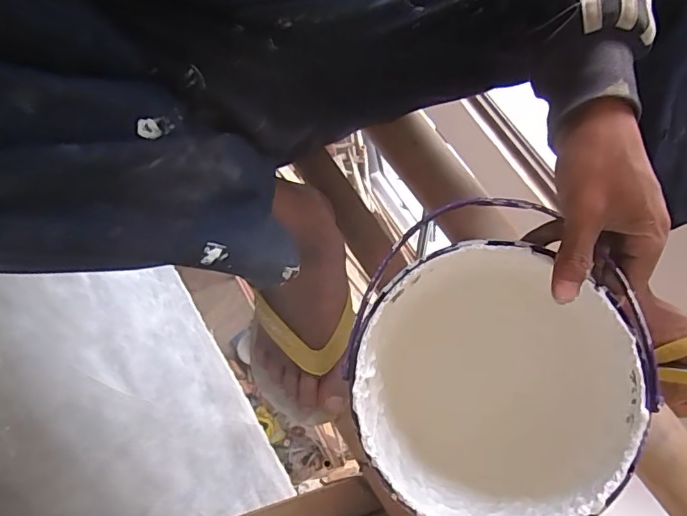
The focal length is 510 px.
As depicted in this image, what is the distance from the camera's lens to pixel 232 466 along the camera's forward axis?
136.0 cm

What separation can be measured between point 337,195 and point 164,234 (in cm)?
30.5

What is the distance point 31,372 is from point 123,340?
1.274ft

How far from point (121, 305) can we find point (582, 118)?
1.217m

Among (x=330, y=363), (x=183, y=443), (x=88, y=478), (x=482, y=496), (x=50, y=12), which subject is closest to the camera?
(x=50, y=12)

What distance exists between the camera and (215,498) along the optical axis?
1.119 meters

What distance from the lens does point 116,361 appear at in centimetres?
106.7

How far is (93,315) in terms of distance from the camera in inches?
42.76

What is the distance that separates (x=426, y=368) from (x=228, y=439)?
1131 millimetres

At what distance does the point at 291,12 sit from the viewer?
34.0 centimetres

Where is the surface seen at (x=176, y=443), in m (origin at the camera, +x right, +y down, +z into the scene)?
(-0.337, 0.384, 1.107)

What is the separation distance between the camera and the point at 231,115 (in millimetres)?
335

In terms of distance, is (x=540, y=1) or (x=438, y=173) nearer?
(x=540, y=1)

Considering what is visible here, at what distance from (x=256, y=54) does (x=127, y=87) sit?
132 millimetres

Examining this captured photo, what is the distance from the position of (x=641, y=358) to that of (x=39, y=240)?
0.312m

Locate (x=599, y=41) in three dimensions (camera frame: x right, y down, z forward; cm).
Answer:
(15.1, -12.7, 28.3)

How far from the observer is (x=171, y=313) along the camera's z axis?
177.6 cm

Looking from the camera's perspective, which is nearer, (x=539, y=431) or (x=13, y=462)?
(x=539, y=431)

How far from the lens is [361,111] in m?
0.511

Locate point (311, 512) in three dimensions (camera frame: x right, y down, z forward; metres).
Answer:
(-0.030, 0.258, 0.526)

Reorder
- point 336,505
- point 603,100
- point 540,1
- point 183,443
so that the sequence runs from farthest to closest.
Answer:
point 183,443 > point 336,505 > point 540,1 > point 603,100

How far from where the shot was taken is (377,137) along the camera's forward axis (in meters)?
0.586

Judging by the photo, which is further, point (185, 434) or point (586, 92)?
point (185, 434)
